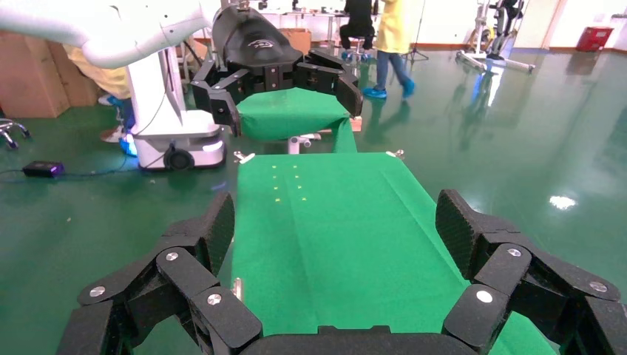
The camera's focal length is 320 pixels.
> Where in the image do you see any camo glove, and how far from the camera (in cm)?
No camo glove in view, so I can't say.
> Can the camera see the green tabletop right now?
Yes
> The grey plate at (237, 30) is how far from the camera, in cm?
No grey plate in view, so I can't say.
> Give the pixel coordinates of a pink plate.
I don't see the pink plate anywhere in the frame.
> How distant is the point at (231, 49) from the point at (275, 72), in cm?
5.2 cm
